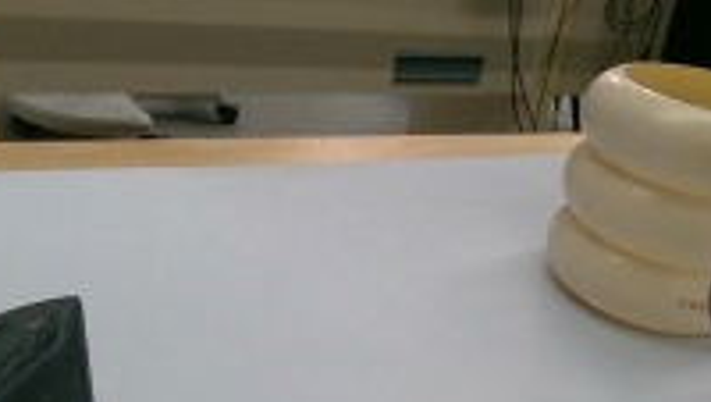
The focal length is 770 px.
What's the z-distance of the spot at pixel x=517, y=201 from the camera?
A) 0.14 meters
B) 0.08 meters
C) 0.45 meters
D) 0.25 meters
-> C
Depth to the spot at pixel x=129, y=193, please.
A) 0.80 meters
B) 0.20 meters
C) 1.59 meters
D) 0.40 meters
-> D
I want to know how far the spot at pixel x=506, y=12 is from the camera.
A) 1.69 meters
B) 1.20 meters
-> A
Compute the depth of the spot at pixel x=382, y=122 in camera coordinates.
A) 2.95 meters
B) 6.84 meters
C) 4.49 meters
D) 1.94 meters
-> D
Hey, which is nearer the camera, the spot at pixel x=495, y=254 or the spot at pixel x=613, y=375?
A) the spot at pixel x=613, y=375
B) the spot at pixel x=495, y=254
-> A
Less than 0.2 meters between the lens and the spot at pixel x=460, y=346?
A) No
B) Yes
-> A
what's the real distance the spot at pixel x=506, y=12 to the spot at pixel x=460, y=346
A) 0.42 meters
B) 1.48 meters
C) 0.22 meters
D) 0.79 meters
-> B
How far from the spot at pixel x=382, y=122 is the spot at pixel x=129, y=193?
A) 3.17 meters
B) 1.56 meters
C) 0.77 meters
-> B
